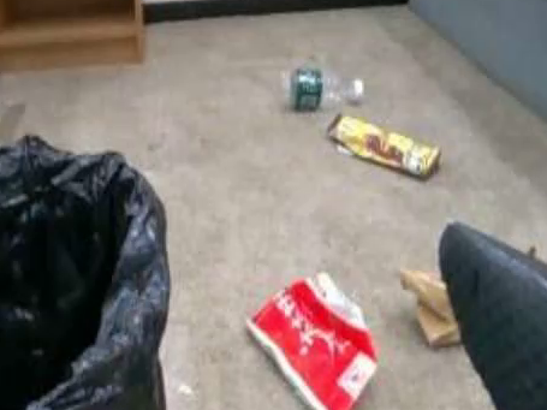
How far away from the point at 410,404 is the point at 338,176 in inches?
17.75

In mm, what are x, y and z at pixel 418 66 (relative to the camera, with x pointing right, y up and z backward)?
(339, 247, -1504)

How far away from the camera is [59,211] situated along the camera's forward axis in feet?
1.33

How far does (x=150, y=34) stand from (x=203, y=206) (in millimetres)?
867

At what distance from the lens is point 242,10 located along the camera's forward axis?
183.9 centimetres

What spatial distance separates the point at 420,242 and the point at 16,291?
64.1 centimetres

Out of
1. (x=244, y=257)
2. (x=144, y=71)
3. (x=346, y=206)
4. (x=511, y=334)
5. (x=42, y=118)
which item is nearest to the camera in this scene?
(x=511, y=334)

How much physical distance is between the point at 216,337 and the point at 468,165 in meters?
0.59

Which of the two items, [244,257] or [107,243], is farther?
[244,257]

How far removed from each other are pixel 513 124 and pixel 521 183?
0.21 meters

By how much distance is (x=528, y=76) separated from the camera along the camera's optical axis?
4.238ft

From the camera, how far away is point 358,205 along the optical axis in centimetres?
99.1

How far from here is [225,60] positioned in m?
1.53

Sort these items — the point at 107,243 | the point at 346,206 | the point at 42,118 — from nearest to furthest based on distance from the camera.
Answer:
1. the point at 107,243
2. the point at 346,206
3. the point at 42,118

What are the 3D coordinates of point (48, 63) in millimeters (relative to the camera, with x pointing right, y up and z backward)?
(-585, 280, -1472)

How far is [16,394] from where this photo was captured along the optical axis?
1.458ft

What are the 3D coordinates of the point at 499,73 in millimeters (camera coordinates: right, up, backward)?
(484, 213, -1402)

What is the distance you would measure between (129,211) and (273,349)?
0.38 m

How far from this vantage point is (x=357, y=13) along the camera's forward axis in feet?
6.09

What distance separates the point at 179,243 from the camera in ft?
2.90

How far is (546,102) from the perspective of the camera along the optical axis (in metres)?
1.24

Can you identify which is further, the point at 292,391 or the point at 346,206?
the point at 346,206
